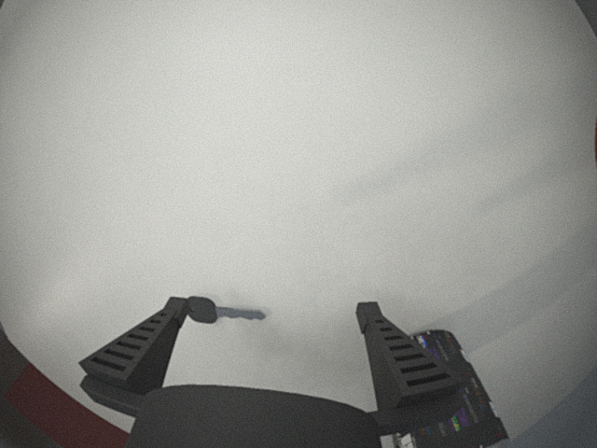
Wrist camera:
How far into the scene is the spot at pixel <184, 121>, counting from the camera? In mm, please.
115 millimeters
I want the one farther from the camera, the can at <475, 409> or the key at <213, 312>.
The key
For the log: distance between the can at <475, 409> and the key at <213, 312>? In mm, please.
179 millimeters
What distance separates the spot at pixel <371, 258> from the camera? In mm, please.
143 millimeters
